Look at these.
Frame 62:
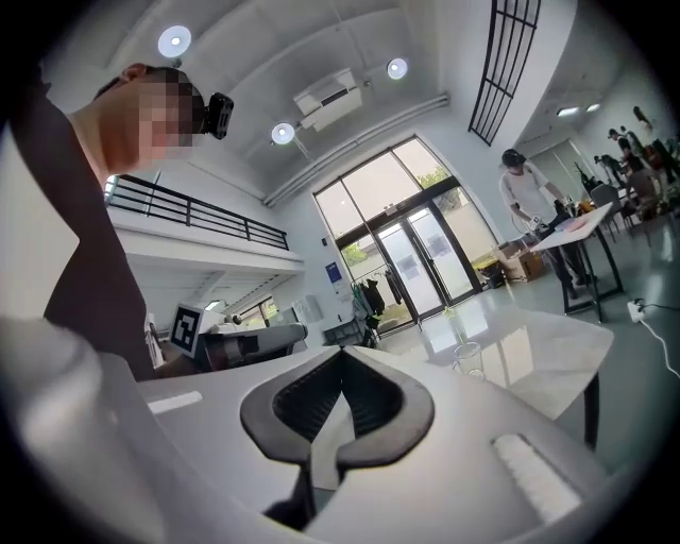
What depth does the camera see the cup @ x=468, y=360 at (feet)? 1.1
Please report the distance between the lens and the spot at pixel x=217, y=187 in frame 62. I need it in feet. 9.0
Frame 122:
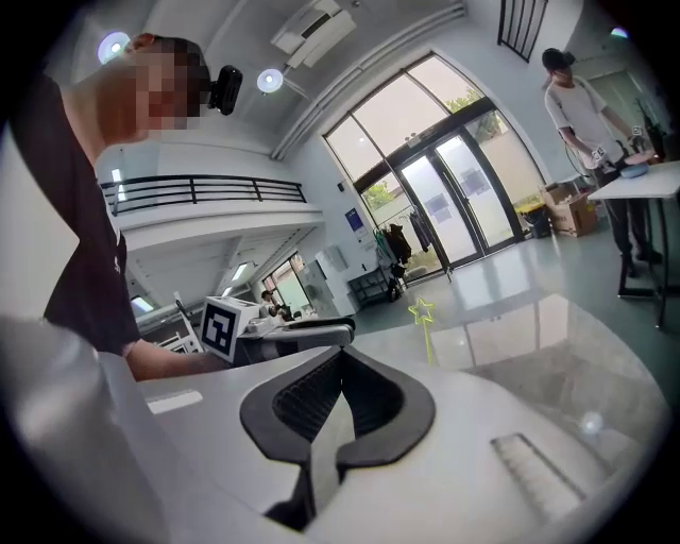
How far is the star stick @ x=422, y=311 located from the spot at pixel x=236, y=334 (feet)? 7.4
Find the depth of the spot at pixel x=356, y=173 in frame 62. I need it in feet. 13.4
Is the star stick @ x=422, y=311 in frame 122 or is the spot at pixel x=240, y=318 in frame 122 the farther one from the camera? star stick @ x=422, y=311 in frame 122
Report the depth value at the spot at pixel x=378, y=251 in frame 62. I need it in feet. 12.1
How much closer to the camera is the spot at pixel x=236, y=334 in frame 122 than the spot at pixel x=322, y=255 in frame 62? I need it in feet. 12.1
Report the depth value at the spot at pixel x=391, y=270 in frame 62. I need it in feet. 11.2
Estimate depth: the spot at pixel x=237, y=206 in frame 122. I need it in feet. 7.3
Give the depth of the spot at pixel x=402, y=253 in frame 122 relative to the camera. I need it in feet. 9.3
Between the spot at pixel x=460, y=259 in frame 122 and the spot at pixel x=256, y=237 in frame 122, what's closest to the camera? spot at pixel x=460, y=259 in frame 122
